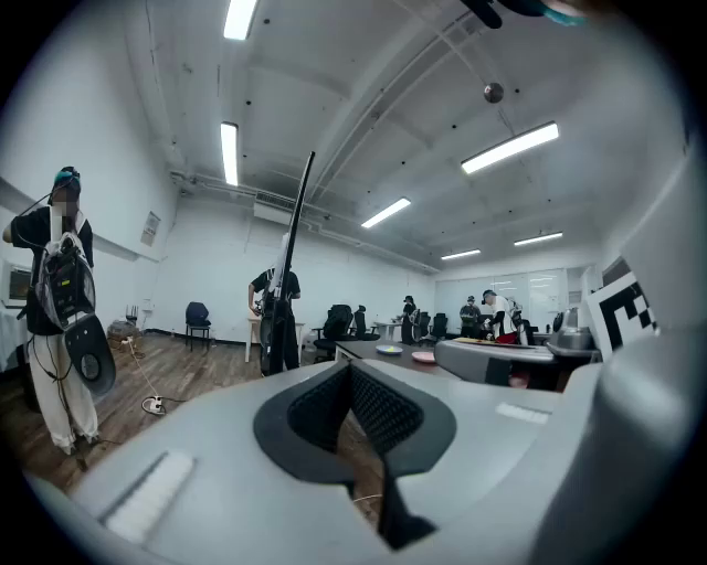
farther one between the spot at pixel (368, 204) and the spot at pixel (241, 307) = The spot at pixel (368, 204)
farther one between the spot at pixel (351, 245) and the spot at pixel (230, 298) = The spot at pixel (351, 245)
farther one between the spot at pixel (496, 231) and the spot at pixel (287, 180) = The spot at pixel (496, 231)
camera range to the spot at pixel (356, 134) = 1.88 meters
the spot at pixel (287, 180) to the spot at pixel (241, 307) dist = 2.71 meters
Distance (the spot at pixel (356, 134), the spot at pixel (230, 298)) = 3.63 meters
